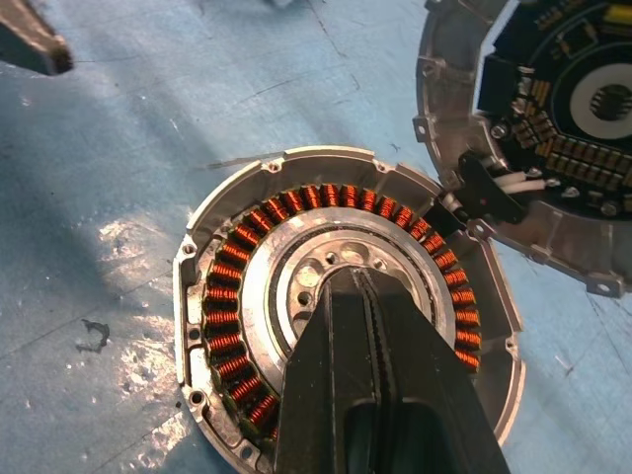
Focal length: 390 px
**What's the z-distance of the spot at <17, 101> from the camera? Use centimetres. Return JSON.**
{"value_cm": 13.1}

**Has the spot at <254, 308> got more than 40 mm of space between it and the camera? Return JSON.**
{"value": true}

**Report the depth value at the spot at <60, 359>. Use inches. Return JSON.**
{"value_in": 4.1}

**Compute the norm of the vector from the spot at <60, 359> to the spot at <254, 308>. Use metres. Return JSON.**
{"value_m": 0.056}

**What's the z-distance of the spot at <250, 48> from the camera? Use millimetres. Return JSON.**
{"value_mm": 168}

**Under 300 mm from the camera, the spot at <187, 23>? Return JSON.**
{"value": true}

